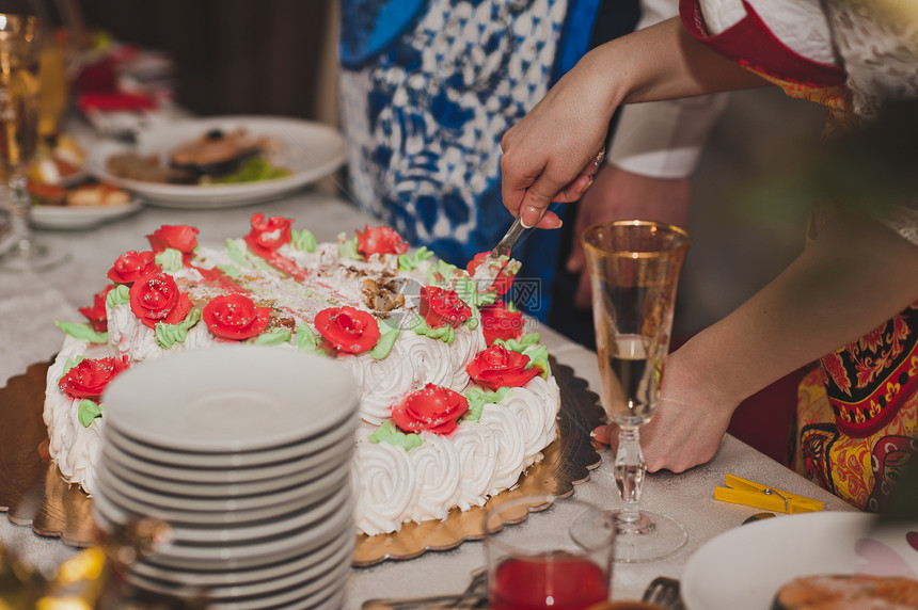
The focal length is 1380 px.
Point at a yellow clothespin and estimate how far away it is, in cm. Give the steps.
Pixel: (763, 497)
Edge pixels: (714, 487), (821, 509)
Apparent span = √((821 − 714)² + (509 − 487)²) = 109 px
Physical span ≈ 6.8 cm
Distance = focal length × physical span / apparent span = 1380 × 6.8 / 109 = 86.1 cm
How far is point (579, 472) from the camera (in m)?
0.89
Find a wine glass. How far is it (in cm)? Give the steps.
Pixel: (636, 358)
Edge pixels: (633, 221), (639, 560)
Apparent span = √((639 − 633)² + (560 − 221)²) = 339 px
Physical span ≈ 19.4 cm
Distance = focal length × physical span / apparent span = 1380 × 19.4 / 339 = 79.0 cm
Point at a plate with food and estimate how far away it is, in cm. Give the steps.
Pixel: (219, 161)
Edge pixels: (86, 170), (345, 150)
Apparent span = √((345 − 86)² + (170 − 150)²) = 260 px
Physical span ≈ 27.8 cm
Distance = focal length × physical span / apparent span = 1380 × 27.8 / 260 = 147.6 cm
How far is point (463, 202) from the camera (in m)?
1.38
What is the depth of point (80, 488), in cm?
86.7
